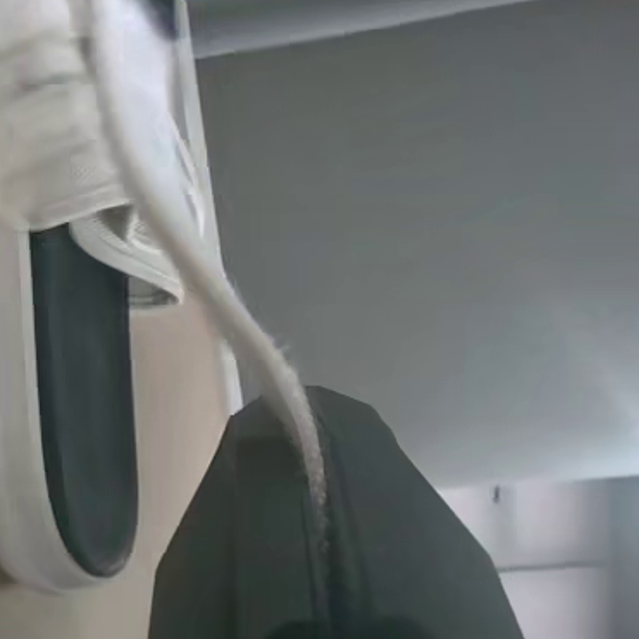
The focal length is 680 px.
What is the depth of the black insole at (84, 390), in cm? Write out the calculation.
True span ≈ 11.9 cm
Edges: (77, 246), (94, 574)
Span in the image = √((94 − 77)² + (574 − 246)²) = 328 px
Distance = focal length × true span / span in the image = 680 × 11.9 / 328 = 24.7 cm
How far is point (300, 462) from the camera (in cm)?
7.1
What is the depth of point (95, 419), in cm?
24.8
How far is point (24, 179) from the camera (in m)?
0.217
